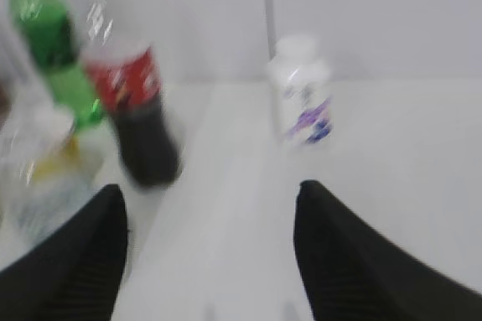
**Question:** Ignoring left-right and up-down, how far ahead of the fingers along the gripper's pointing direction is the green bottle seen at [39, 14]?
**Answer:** 13.6 in

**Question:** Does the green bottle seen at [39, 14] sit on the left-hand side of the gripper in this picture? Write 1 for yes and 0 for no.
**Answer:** 1

